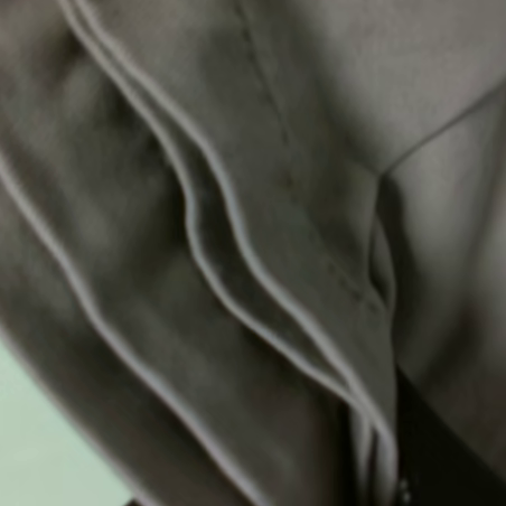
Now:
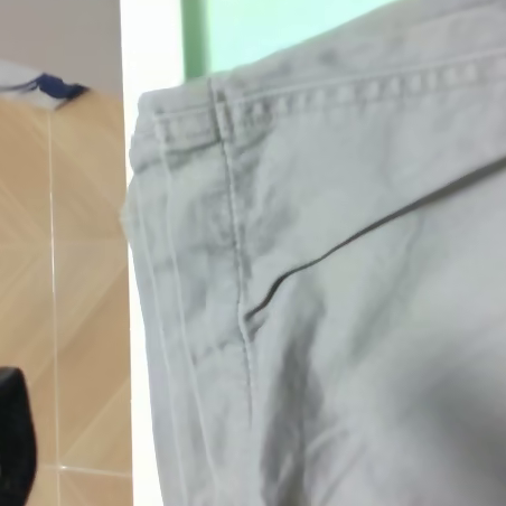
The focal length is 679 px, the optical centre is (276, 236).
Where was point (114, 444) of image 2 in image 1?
out of view
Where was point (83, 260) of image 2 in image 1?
out of view
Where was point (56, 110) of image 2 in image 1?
out of view
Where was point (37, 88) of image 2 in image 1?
out of view
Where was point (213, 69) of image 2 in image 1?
out of view
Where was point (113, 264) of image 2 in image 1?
out of view
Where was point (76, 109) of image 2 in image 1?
out of view
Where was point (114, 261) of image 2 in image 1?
out of view
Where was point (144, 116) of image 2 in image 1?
out of view
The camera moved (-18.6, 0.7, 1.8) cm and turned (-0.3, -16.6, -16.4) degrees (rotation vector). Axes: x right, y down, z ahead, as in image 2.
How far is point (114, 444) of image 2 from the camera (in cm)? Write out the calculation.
Match in image 1: out of view, so can't triangulate
Depth ≈ 128.5 cm
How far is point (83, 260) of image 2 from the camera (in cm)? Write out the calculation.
Match in image 1: out of view, so can't triangulate
Depth ≈ 132.8 cm
